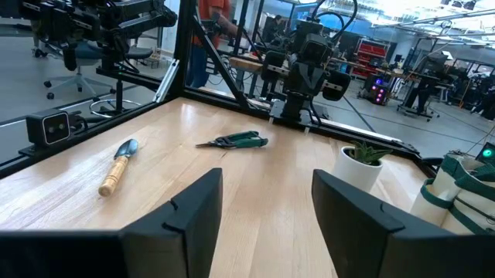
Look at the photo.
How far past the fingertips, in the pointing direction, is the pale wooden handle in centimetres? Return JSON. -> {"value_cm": 17.0}
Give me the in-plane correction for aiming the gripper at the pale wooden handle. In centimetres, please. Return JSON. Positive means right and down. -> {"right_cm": -18.5, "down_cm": 11.3}
